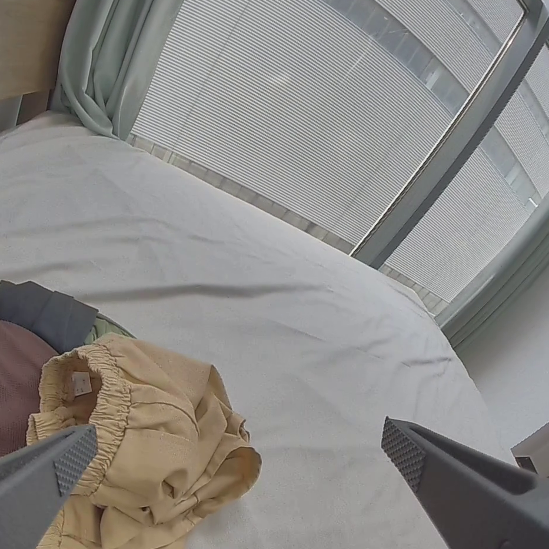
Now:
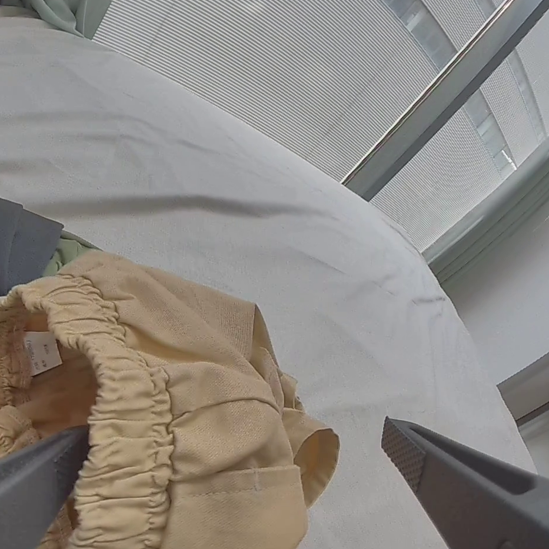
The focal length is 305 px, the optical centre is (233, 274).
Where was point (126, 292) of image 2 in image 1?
[121, 353]
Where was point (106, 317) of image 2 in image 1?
[110, 363]
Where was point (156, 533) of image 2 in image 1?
[115, 448]
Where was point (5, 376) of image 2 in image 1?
[60, 393]
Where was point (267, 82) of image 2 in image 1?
[276, 169]
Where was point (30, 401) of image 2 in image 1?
[73, 406]
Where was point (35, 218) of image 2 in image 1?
[81, 306]
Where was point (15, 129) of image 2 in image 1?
[67, 235]
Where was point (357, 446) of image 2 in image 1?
[303, 478]
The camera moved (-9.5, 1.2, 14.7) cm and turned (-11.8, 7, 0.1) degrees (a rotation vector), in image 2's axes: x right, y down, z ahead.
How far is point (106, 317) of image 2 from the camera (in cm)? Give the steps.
Match in image 1: (110, 363)
Lens distortion: too large to triangulate
Depth ≈ 10.9 cm
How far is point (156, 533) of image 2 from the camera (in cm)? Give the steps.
Match in image 1: (115, 448)
Lens distortion: too large to triangulate
Depth ≈ 7.5 cm
